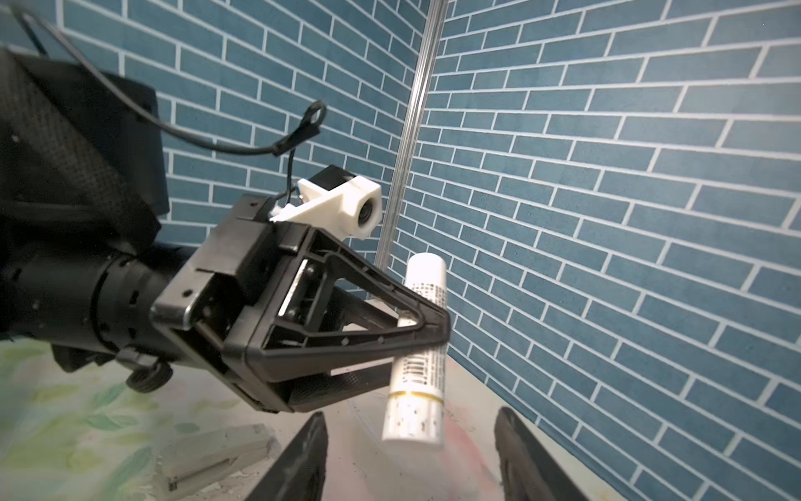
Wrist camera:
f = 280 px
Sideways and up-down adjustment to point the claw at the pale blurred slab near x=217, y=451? In the wrist camera view, aligning the jaws with the pale blurred slab near x=217, y=451 takes a move of 20.6cm left and 22.3cm down.
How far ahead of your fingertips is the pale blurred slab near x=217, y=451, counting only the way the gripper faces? Depth-wise, along the approach, the pale blurred slab near x=217, y=451 lies in front of the fingers by 12.9cm.
